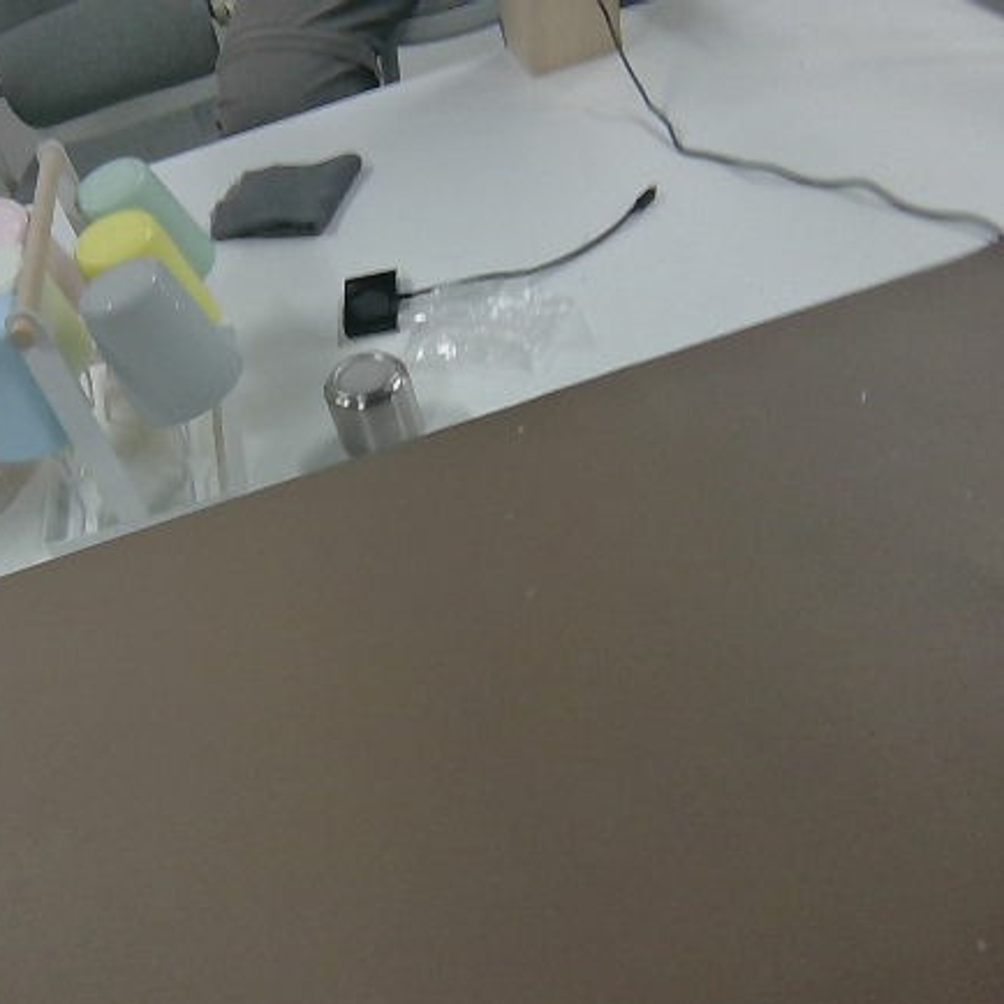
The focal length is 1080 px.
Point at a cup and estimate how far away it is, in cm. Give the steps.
Pixel: (176, 364)
Edge pixels: (109, 271), (212, 408)
Span in the image = sqrt((212 - 109)^2 + (408 - 271)^2) = 171 px
Real span: about 9.0 cm
Depth = focal length * real span / span in the image = 1080 * 9.0 / 171 = 56.8 cm
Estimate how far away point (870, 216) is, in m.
0.766
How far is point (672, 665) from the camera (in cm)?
42.6
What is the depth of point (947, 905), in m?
0.341
